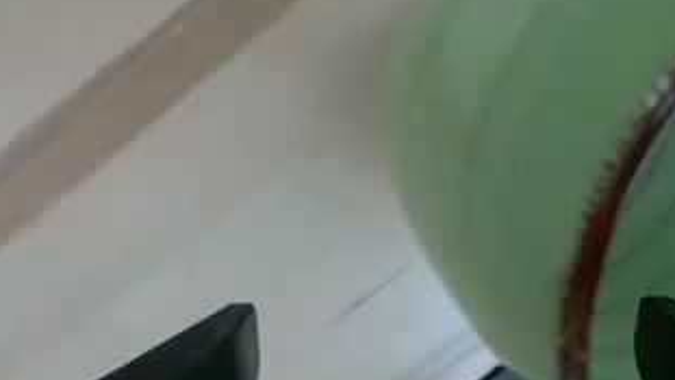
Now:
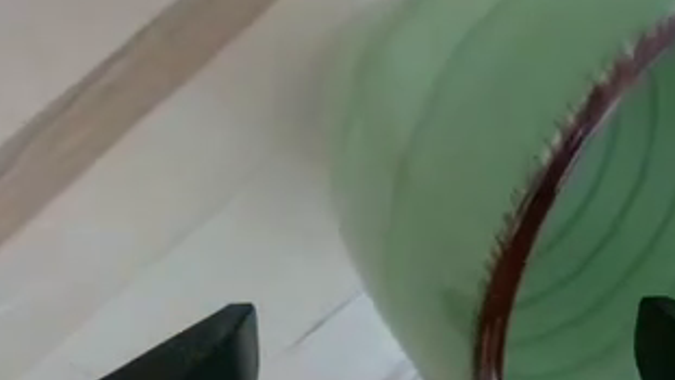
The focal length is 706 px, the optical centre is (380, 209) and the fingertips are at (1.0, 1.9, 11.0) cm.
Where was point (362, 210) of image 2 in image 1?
[432, 179]
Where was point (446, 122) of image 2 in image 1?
[531, 82]
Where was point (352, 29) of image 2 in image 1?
out of view
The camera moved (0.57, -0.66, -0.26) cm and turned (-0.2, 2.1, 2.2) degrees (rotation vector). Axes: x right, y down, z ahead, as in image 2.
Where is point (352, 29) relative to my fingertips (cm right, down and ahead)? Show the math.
Same point in image 1: out of view, so can't triangulate
Estimated depth ≈ 16.7 cm
Right of the camera = (x − centre x) × depth / focal length = (352 − 380) × 16.7 / 706 = -0.7 cm
Down from the camera = (y − centre y) × depth / focal length = (29 − 209) × 16.7 / 706 = -4.3 cm
Offset = (right, down, depth) − fingertips = (-0.7, -4.3, 16.7) − (1.0, 1.9, 11.0) = (-1.7, -6.2, 5.7) cm
Between the fingers? no
